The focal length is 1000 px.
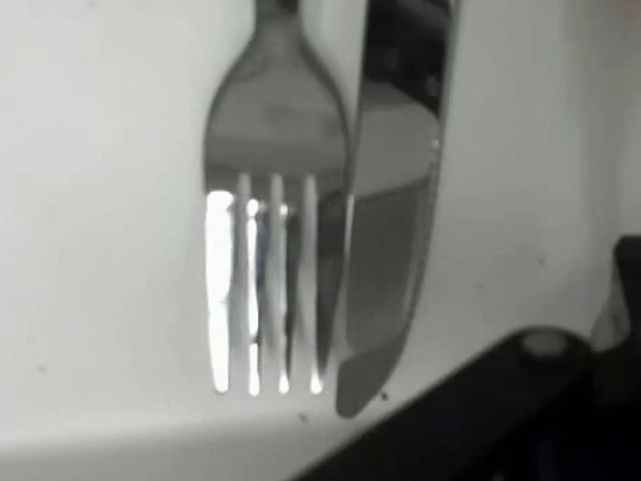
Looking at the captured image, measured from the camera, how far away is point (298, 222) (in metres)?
0.18

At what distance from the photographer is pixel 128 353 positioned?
0.20 meters

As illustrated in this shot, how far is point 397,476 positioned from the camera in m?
0.10

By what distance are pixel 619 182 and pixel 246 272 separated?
0.07 m

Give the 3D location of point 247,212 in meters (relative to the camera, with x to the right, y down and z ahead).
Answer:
(-0.012, -0.005, 0.183)

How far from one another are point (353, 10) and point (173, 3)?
0.03 meters

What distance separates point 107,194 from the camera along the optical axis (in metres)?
0.19

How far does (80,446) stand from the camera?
215mm

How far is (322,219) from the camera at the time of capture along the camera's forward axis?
0.592 ft

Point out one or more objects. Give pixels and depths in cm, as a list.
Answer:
- fork [277,99]: 17.3 cm
- knife [397,106]: 17.0 cm

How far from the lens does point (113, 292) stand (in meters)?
0.20

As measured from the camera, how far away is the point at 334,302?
0.19 m

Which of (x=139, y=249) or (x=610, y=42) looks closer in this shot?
(x=610, y=42)

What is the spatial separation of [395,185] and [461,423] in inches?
2.98

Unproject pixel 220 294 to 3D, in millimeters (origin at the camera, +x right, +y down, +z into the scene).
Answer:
(-18, 10, 194)

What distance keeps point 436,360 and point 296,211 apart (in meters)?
0.04

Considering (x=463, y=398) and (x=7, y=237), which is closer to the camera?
(x=463, y=398)

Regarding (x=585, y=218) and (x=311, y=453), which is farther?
(x=311, y=453)
